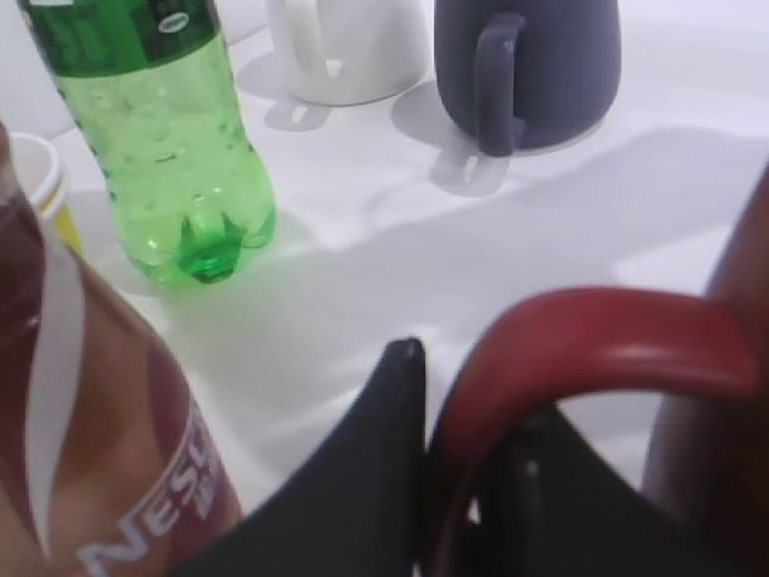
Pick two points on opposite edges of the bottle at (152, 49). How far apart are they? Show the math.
True span ≈ 5.6 cm
Endpoints: (60, 90), (217, 22)
Span in the image = √((217 − 60)² + (90 − 22)²) = 171 px
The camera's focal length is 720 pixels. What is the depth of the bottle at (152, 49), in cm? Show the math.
Depth = focal length × true span / span in the image = 720 × 5.6 / 171 = 23.6 cm
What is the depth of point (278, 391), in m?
0.238
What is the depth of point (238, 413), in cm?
23.3
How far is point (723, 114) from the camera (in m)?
0.354
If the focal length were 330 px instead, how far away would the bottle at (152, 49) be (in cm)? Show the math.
Depth = focal length × true span / span in the image = 330 × 5.6 / 171 = 10.8 cm
